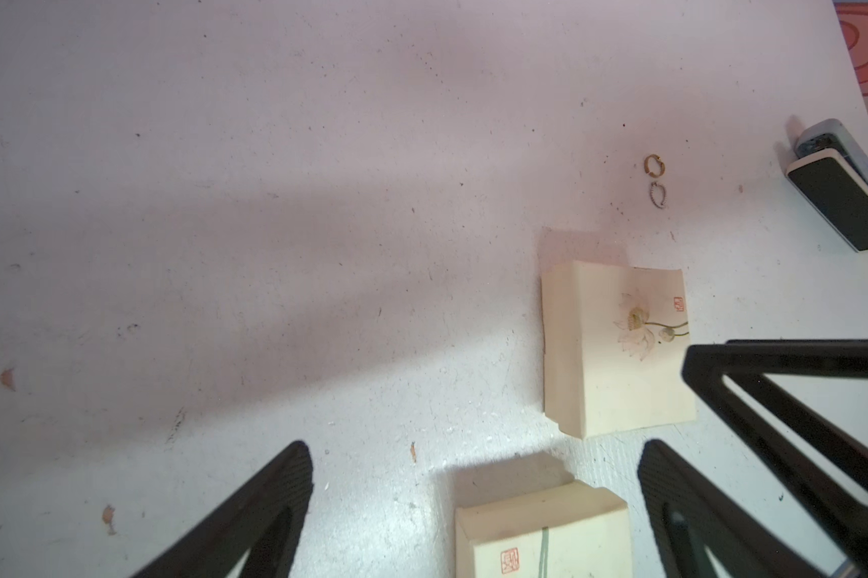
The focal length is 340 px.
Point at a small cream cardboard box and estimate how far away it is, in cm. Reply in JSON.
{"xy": [616, 314], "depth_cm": 19.8}
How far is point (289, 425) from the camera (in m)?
0.160
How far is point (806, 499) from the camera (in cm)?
10.6
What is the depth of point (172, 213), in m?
0.155
